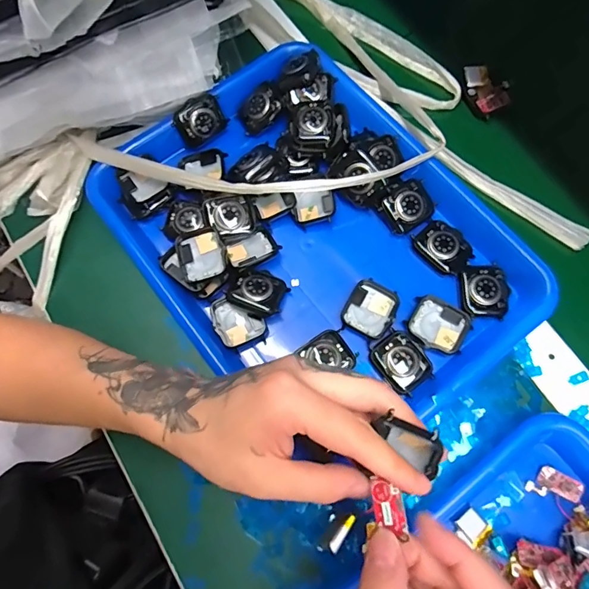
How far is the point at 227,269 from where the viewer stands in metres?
0.353

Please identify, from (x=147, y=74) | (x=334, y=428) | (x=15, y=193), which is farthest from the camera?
(x=15, y=193)

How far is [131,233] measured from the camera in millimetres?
377

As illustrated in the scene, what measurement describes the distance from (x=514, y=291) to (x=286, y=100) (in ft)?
0.834

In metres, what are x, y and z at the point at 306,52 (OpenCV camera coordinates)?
(0.011, -0.221, 0.400)

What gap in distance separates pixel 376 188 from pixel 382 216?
0.024 meters

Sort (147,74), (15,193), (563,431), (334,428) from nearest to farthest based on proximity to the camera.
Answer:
(334,428) → (563,431) → (147,74) → (15,193)

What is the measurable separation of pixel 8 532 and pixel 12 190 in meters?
0.279

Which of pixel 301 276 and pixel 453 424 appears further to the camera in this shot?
pixel 301 276

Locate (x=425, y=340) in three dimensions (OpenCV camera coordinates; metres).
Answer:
(0.103, 0.036, 0.345)

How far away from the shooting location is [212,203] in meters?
0.361

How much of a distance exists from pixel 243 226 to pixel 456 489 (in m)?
0.254

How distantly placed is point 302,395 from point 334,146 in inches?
9.58

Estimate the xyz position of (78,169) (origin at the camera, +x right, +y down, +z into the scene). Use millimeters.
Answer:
(-188, -109, 382)

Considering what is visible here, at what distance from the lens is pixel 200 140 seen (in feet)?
1.329

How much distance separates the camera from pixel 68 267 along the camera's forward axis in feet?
1.316

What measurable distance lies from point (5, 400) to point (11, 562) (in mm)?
104

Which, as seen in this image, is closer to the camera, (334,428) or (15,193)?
(334,428)

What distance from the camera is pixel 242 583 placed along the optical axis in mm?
311

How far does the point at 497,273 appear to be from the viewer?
354 millimetres

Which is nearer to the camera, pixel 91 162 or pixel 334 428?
pixel 334 428

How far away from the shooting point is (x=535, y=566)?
284 millimetres

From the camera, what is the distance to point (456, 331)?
1.141 feet
